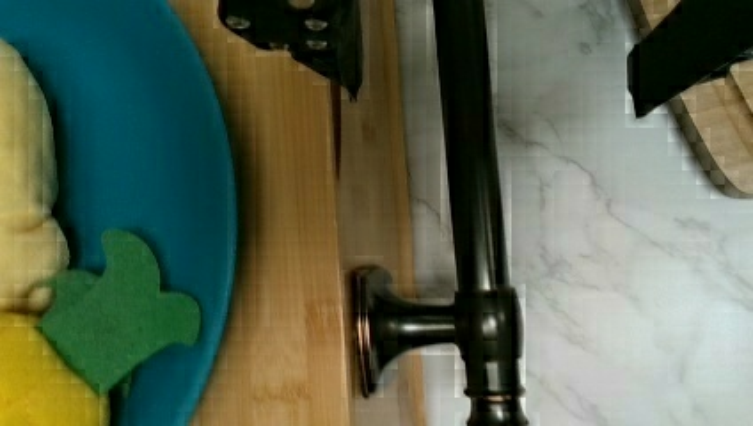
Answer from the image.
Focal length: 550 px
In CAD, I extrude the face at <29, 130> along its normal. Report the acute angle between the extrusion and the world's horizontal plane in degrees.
5 degrees
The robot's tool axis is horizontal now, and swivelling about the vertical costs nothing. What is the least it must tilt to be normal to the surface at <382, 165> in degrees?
1 degree
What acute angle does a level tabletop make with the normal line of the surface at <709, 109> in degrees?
89 degrees
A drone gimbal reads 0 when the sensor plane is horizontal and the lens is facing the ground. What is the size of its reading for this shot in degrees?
17 degrees
